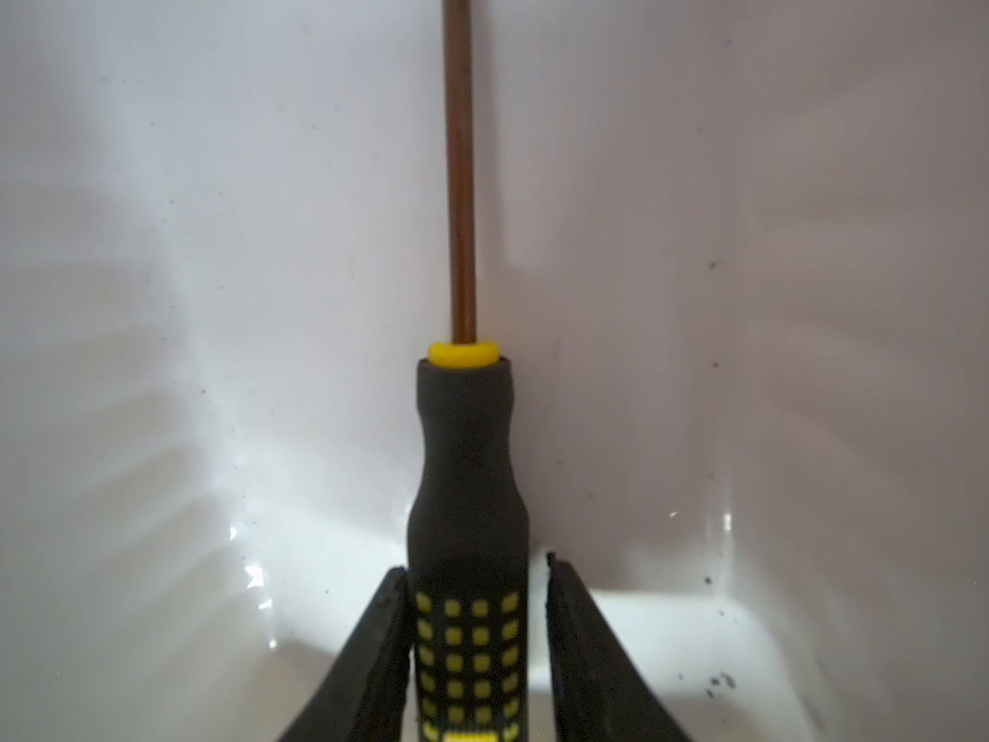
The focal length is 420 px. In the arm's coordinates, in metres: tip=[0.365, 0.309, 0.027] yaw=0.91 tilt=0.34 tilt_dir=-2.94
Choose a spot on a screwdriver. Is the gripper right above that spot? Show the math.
Screwdriver: at (468, 516)
Where the gripper would land: (470, 605)
Error right in the image ≈ 0.001 m
Error up in the image ≈ 0.028 m
Image right, in the arm's axes = (cos(yaw), sin(yaw)) = (cos(0.91), sin(0.91)) = (0.614, 0.790)
Image up, in the arm's axes = (-sin(yaw), cos(yaw)) = (-0.790, 0.614)
Move = error right * image right + error up * image up = 0.001 * (0.614, 0.790) + 0.028 * (-0.790, 0.614) = (-0.022, 0.018) m
Goal = tip + move = (0.365, 0.309) + (-0.022, 0.018) = (0.343, 0.327) m
Distance to move = sqrt((-0.022)^2 + 0.018^2) = 0.028 m
Lined up (within 0.02 m)? 0.028 >= 0.02, so no
